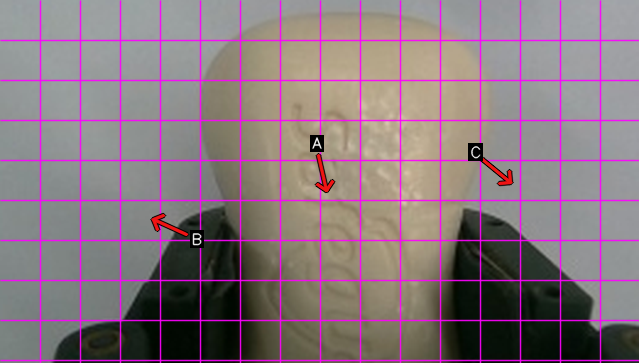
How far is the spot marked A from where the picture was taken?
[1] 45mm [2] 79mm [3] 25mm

2

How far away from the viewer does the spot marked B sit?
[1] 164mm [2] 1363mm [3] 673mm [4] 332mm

1

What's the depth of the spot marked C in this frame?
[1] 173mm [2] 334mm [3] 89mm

1

